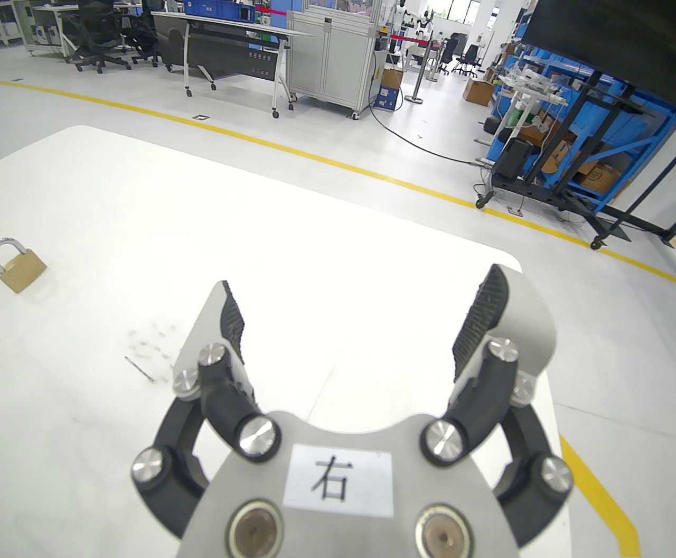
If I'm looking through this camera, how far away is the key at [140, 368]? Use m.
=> 0.239
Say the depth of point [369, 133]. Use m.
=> 2.806
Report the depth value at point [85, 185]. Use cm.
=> 39.7
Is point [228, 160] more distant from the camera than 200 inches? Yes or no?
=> no
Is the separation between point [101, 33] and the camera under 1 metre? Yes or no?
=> no
